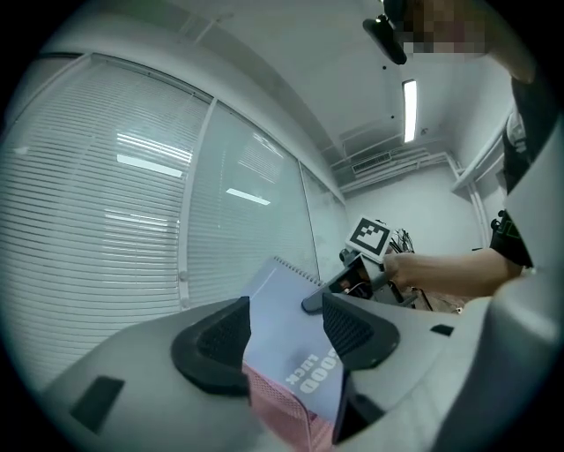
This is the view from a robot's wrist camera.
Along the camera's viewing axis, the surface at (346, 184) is 10 ft out.
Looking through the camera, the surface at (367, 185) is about 10 ft away.
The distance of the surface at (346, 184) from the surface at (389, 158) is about 4 ft.
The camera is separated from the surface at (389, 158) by 7 ft.
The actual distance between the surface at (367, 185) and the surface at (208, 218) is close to 12 ft.
